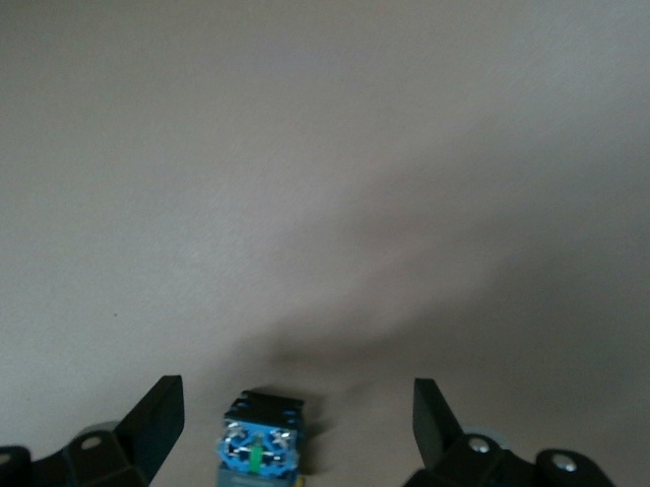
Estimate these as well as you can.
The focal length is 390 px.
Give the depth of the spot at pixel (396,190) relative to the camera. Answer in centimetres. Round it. Roughly 18 cm.
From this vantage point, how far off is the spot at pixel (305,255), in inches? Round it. Roughly 7 in.
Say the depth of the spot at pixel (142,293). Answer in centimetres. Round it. Roughly 20 cm.
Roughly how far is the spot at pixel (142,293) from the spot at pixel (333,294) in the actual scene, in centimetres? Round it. Roughly 10 cm.
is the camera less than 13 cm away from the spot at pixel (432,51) No.
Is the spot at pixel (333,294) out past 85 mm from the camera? Yes.
